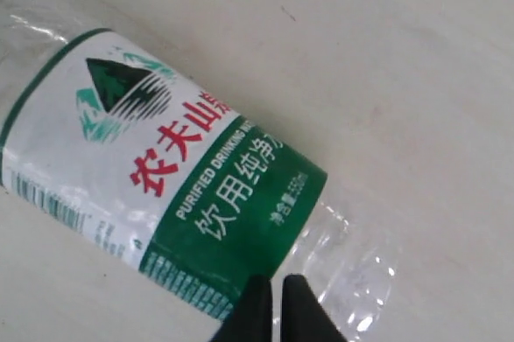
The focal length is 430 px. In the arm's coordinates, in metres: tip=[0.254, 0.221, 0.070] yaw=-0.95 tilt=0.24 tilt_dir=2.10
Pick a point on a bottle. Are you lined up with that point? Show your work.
Bottle: pixel (334, 255)
Spot straight below the gripper: (315, 212)
Offset right in the picture ≈ 0.009 m
Offset up in the picture ≈ -0.020 m
Picture right, in the arm's axes = (cos(yaw), sin(yaw)) = (cos(-0.95), sin(-0.95)) = (0.582, -0.813)
Picture up, in the arm's axes = (-sin(yaw), cos(yaw)) = (0.813, 0.582)
Move = offset right × picture right + offset up × picture up = 0.009 × (0.582, -0.813) + (-0.020) × (0.813, 0.582) = (-0.011, -0.019) m
New position = tip + move = (0.254, 0.221) + (-0.011, -0.019) = (0.243, 0.202) m
Distance to move = √((-0.011)² + (-0.019)²) = 0.022 m
Lined up (within 0.02 m)? 0.022 ≥ 0.02, so no
